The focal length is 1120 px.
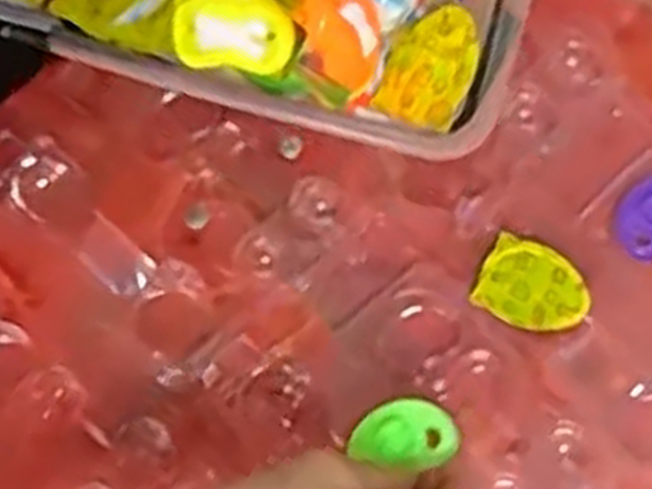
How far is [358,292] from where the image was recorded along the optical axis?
1.799 ft

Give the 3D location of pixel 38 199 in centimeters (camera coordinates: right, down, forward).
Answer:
(-13.8, -2.1, 56.0)

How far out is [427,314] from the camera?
529mm

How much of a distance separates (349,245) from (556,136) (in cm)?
11.4

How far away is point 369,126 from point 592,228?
6.13 inches

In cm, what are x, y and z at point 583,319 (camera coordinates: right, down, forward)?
(12.0, 3.5, 51.2)

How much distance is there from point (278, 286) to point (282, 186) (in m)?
0.06

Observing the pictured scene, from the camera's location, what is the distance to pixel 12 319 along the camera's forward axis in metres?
0.55

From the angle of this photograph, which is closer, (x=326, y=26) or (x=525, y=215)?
(x=326, y=26)

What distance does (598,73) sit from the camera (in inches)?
21.35

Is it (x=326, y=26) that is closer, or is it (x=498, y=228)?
(x=326, y=26)

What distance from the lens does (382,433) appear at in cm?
47.2

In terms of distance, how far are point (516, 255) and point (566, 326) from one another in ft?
0.13

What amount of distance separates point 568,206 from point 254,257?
0.15 meters

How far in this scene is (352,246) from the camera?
550 millimetres

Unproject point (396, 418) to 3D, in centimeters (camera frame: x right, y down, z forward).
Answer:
(3.1, 7.4, 47.3)

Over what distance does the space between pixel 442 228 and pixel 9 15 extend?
0.716 ft

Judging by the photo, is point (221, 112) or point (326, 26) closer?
point (326, 26)

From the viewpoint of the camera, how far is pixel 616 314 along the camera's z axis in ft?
1.75

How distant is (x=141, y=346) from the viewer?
535 millimetres

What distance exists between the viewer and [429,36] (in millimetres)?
461
